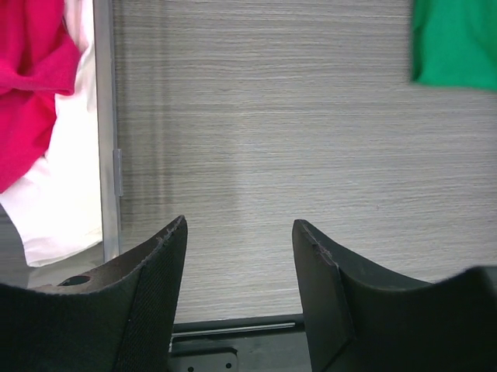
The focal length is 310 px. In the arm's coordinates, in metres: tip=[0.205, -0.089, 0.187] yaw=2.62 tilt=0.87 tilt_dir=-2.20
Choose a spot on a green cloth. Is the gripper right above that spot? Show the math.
Green cloth: pixel (454, 31)
Going straight down, the gripper lands at: (223, 202)
Error right in the picture: about 0.257 m
Error up in the picture: about 0.191 m
Picture right, in the arm's axes = (cos(yaw), sin(yaw)) = (cos(2.62), sin(2.62)) = (-0.867, 0.498)
Picture up, in the arm's axes = (-sin(yaw), cos(yaw)) = (-0.498, -0.867)
Move = error right * picture right + error up * picture up = 0.257 * (-0.867, 0.498) + 0.191 * (-0.498, -0.867) = (-0.318, -0.038) m
New position = tip + move = (0.205, -0.089) + (-0.318, -0.038) = (-0.113, -0.127) m
Length of the move = sqrt((-0.318)^2 + (-0.038)^2) = 0.320 m
Lined up (within 0.02 m)? 0.320 >= 0.02, so no
